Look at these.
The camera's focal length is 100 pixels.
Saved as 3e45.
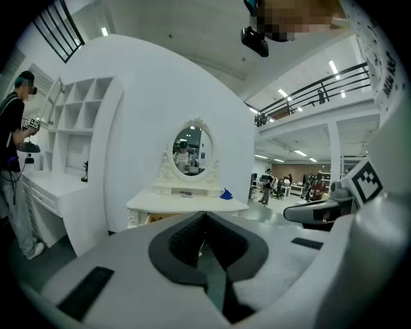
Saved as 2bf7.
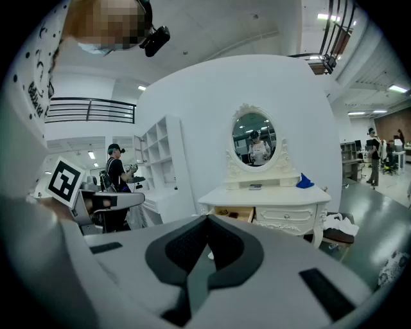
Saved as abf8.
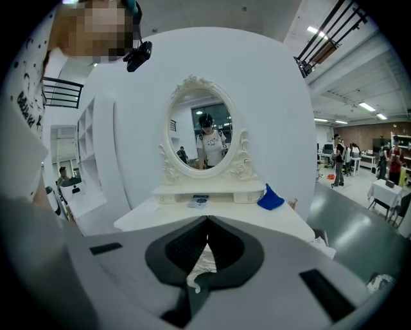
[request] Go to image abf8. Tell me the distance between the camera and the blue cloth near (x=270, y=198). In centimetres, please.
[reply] ~42.8 cm.
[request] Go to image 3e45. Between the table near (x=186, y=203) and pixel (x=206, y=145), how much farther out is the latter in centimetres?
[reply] ~36.1 cm.
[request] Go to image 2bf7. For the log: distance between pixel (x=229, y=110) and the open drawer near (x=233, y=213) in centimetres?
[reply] ~106.5 cm.
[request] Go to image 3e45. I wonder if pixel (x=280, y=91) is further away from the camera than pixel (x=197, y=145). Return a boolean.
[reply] True
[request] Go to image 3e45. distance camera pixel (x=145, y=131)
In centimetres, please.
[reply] ~92.1 cm.
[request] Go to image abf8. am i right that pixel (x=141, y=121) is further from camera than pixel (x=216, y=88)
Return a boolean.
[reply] True
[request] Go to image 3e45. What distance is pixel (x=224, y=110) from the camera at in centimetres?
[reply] ~119.7 cm.
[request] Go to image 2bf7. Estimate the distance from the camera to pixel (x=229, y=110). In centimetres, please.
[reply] ~100.7 cm.
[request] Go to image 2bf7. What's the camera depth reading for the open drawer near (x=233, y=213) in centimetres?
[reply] ~72.4 cm.
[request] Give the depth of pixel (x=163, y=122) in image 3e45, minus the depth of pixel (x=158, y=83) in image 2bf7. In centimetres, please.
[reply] -81.0 cm.
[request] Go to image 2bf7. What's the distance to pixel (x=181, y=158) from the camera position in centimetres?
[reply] ~141.6 cm.
